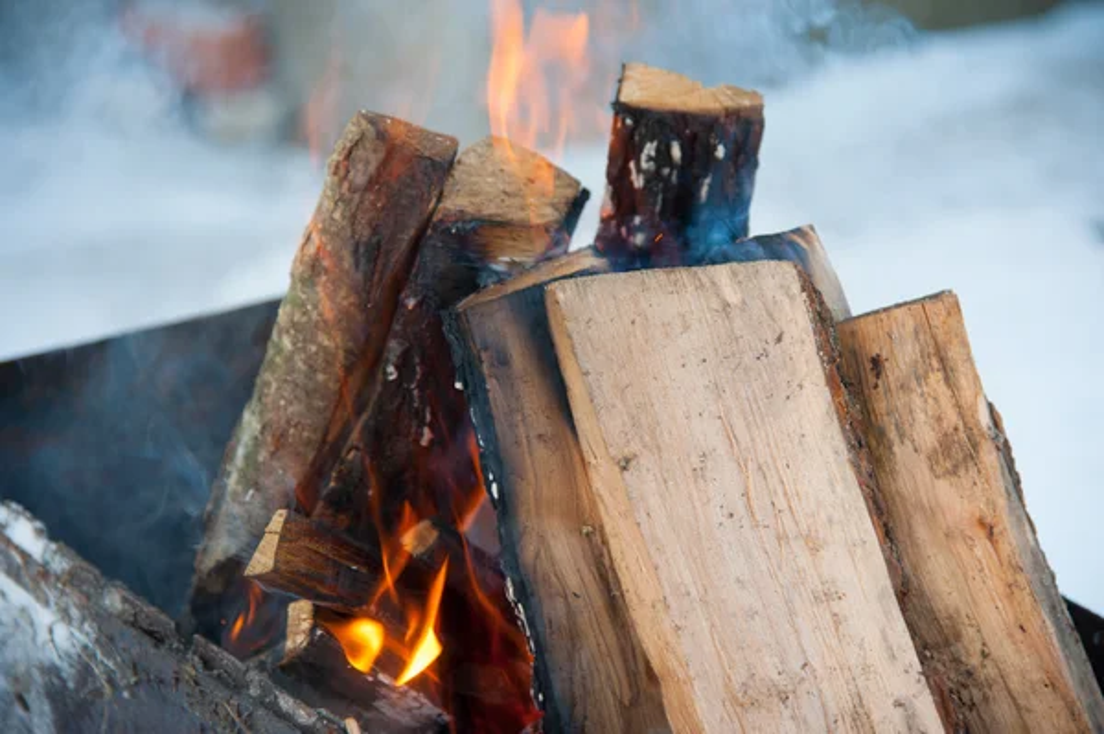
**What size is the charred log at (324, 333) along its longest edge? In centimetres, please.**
31.7 centimetres.

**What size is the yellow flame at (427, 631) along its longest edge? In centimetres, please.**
7.4 centimetres.

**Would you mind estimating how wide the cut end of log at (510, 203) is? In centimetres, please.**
7.7 centimetres.

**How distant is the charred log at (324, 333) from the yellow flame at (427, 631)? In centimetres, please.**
18.3 centimetres.

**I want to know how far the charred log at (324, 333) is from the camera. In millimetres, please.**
805 millimetres.

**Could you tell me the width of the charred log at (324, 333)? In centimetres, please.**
6.5 centimetres.

